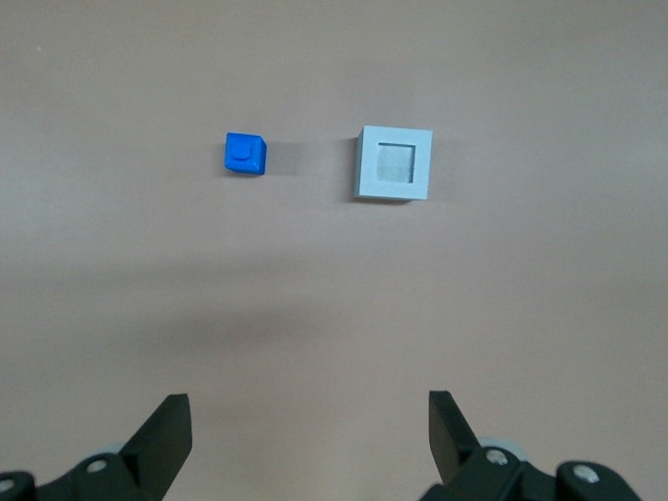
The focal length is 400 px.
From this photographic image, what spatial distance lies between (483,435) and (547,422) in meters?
0.110

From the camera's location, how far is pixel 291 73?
1.909 ft

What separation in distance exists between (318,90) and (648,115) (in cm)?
51.3

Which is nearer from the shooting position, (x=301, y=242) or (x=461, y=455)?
(x=461, y=455)

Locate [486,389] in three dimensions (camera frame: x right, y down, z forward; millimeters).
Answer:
(240, 224, 647)

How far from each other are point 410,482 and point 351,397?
0.181 meters

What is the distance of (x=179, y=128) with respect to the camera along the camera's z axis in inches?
22.81

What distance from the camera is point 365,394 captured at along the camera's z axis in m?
0.635

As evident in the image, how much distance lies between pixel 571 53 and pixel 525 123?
0.409 feet

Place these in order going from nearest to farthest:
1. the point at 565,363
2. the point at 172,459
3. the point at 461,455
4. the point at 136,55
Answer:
the point at 461,455, the point at 172,459, the point at 136,55, the point at 565,363

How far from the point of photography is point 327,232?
0.608 metres

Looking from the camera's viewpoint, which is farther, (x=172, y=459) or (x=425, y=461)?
(x=425, y=461)

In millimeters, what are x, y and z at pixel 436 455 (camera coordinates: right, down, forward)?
(31, 65, 126)

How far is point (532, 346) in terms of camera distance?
25.40 inches

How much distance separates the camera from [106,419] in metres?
0.613

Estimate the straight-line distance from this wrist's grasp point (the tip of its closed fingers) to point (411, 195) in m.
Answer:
0.409

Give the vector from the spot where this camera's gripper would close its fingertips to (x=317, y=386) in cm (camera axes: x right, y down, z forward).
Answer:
(-2.3, 15.9, 47.3)

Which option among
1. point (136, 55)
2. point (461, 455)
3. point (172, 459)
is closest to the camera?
point (461, 455)

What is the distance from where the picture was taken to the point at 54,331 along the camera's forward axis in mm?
595

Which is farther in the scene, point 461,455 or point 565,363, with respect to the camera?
point 565,363

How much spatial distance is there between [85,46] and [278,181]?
0.326 meters

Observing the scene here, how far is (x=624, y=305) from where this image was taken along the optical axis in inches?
25.51

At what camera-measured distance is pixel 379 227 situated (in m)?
0.612

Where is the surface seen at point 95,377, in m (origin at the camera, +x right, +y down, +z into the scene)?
(-0.369, 0.192, 0.605)

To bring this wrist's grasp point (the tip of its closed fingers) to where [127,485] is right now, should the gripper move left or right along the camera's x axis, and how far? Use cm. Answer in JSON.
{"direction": "left", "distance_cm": 4.2}

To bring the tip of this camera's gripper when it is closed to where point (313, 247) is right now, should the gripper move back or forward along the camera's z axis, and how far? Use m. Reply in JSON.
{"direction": "forward", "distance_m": 0.454}

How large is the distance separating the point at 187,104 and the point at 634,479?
945 millimetres
